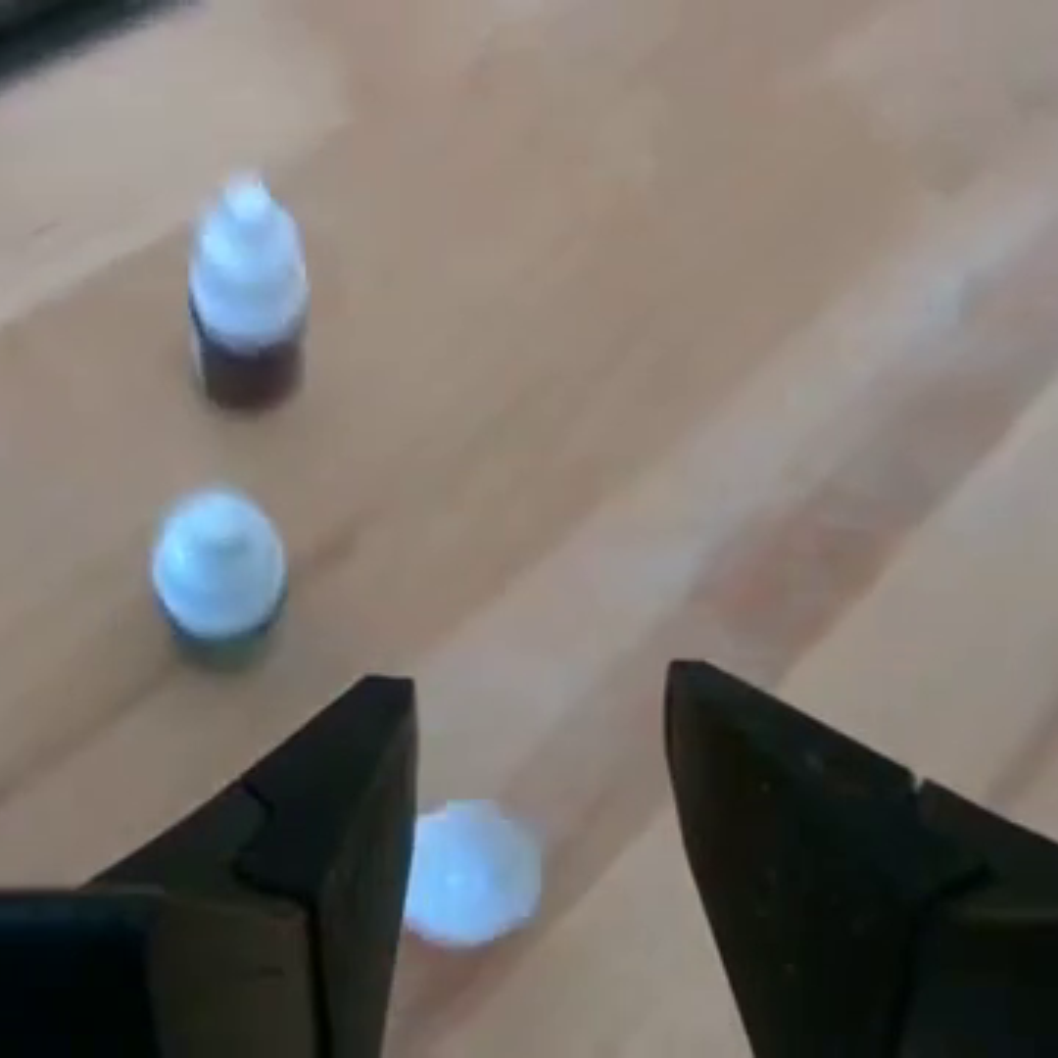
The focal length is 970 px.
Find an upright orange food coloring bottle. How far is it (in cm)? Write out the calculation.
Pixel: (468, 877)
Edges: (473, 800), (473, 947)
Size in pixels = 947 - 800 = 147 px
True size ~ 2.2 cm
Distance from the camera = focal length * true size / size in pixels = 970 * 2.2 / 147 = 14.5 cm
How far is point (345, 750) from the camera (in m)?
0.081
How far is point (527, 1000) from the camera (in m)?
0.145
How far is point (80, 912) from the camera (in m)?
0.036
